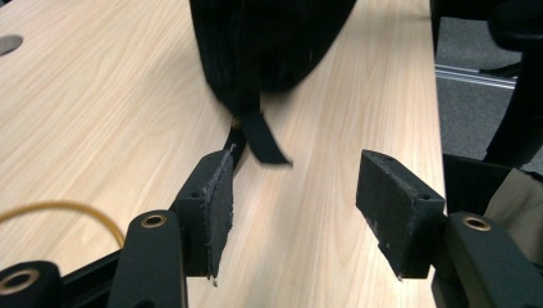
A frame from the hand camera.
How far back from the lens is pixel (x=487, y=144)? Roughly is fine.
1.01m.

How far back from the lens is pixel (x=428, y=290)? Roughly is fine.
0.17m.

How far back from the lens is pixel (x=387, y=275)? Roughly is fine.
0.18m.

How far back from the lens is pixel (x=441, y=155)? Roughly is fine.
0.23m.

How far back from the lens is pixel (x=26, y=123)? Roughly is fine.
0.27m.

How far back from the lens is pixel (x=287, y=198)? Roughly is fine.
0.21m.

